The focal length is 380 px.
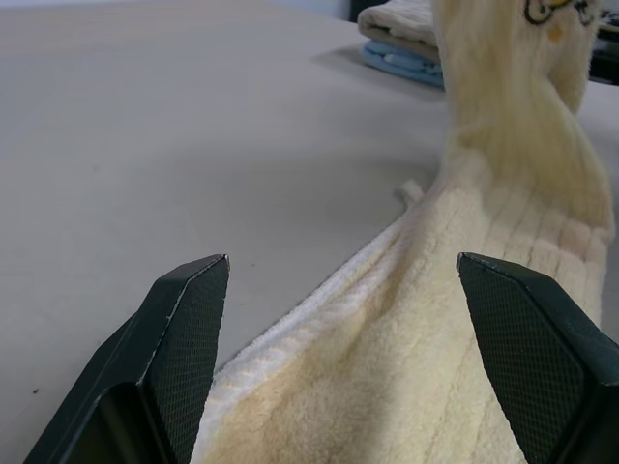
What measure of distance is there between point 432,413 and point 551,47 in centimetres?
21.8

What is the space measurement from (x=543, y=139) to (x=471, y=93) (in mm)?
53

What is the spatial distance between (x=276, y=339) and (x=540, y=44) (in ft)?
0.732

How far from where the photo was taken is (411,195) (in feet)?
0.823

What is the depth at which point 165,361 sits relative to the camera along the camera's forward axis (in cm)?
6.4

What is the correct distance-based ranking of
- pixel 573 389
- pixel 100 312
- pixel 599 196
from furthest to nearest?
pixel 599 196
pixel 100 312
pixel 573 389

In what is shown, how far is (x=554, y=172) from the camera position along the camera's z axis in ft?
0.773

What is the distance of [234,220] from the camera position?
0.709 feet

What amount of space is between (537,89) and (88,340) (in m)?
0.268

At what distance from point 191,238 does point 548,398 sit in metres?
0.172

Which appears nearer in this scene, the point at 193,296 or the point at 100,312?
the point at 193,296

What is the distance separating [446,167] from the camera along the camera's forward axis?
25.4 cm

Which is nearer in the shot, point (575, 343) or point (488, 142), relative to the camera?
point (575, 343)

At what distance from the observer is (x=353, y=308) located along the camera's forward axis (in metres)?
0.156

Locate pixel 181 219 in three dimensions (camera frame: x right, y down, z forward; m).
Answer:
(-0.070, -0.008, 0.212)

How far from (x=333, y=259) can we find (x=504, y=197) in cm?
12.2

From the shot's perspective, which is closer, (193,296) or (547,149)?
(193,296)

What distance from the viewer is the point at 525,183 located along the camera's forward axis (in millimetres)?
243

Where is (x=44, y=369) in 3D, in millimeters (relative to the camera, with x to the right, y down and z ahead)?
(-94, 49, 136)

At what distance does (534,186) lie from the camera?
9.52 inches

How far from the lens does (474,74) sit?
0.798 feet

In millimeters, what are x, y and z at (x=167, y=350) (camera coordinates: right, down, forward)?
(-24, 20, 65)

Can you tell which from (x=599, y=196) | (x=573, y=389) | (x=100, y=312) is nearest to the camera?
(x=573, y=389)
